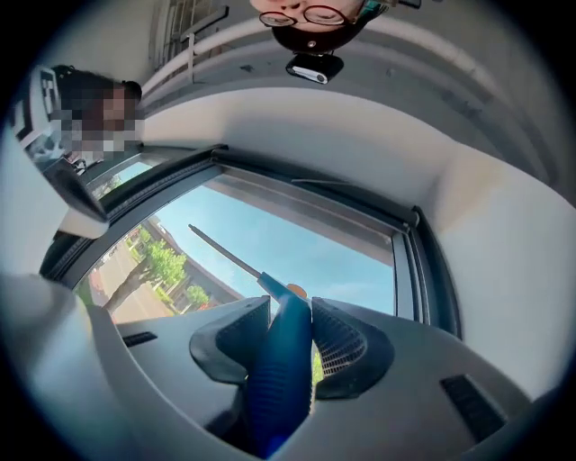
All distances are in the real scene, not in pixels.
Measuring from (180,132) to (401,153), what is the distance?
1006 mm

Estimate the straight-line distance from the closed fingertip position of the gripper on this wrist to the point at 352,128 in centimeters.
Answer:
45.7

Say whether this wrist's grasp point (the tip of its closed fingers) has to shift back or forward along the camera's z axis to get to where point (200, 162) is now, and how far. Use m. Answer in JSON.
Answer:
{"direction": "forward", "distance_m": 0.361}

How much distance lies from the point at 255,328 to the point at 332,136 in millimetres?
479

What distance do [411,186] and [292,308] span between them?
512mm

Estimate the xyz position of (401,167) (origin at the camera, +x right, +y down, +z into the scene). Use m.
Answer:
(0.354, -0.194, 0.326)

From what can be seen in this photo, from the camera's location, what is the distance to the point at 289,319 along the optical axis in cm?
9.1

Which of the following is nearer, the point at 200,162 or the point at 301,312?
the point at 301,312

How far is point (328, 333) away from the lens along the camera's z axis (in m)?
0.08

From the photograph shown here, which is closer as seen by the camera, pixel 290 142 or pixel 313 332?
pixel 313 332

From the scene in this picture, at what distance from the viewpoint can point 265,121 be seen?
395mm

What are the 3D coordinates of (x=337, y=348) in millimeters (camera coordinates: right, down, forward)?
(32, 75, 67)

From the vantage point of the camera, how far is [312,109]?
0.33 m

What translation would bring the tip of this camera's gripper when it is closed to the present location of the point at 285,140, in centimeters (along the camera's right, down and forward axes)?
(0.0, -36.2, 31.3)

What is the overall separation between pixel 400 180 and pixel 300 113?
15.16 inches

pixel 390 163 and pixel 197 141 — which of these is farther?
pixel 197 141

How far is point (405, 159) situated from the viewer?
0.31m

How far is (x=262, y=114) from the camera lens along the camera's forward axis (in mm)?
382

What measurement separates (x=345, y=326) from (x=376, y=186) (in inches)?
18.66

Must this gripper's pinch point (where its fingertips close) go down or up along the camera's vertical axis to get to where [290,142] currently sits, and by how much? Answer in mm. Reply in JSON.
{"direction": "up", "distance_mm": 354}

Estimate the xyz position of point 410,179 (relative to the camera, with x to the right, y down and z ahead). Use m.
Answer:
(0.395, -0.163, 0.332)

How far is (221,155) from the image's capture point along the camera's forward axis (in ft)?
1.45

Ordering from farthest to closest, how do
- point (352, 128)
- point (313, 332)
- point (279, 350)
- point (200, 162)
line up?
point (200, 162), point (352, 128), point (313, 332), point (279, 350)

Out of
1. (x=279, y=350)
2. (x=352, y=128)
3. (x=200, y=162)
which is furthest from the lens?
(x=200, y=162)

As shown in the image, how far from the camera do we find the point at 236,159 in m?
0.43

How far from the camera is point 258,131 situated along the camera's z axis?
0.42 meters

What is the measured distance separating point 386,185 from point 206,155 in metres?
0.68
